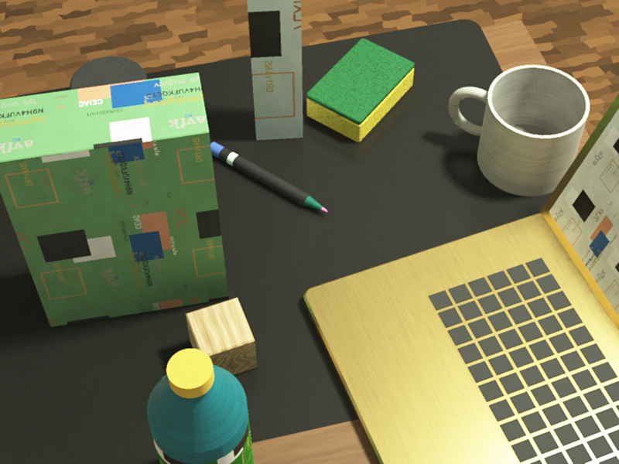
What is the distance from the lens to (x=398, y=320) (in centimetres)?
91.6

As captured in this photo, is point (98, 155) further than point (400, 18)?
No

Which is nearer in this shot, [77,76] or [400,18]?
[77,76]

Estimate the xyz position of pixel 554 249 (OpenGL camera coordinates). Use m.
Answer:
(0.220, -0.016, -0.960)

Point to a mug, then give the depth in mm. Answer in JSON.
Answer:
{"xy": [529, 112], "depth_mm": 1048}

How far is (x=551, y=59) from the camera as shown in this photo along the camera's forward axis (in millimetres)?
2235

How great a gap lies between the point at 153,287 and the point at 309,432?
18.1 cm

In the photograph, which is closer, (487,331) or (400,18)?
(487,331)

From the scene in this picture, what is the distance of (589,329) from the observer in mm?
909

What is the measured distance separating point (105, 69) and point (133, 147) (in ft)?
0.795

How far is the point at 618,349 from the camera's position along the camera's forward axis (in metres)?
0.898

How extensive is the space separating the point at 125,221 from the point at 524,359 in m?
0.347

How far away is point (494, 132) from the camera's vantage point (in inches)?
38.44

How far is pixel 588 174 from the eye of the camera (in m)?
0.926

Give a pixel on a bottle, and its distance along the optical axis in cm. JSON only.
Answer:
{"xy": [199, 414], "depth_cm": 71.2}

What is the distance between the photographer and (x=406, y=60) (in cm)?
107.8

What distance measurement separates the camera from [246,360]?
887 millimetres

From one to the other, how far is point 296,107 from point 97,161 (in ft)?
0.967

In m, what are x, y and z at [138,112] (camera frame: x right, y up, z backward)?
(-0.125, 0.087, -0.782)
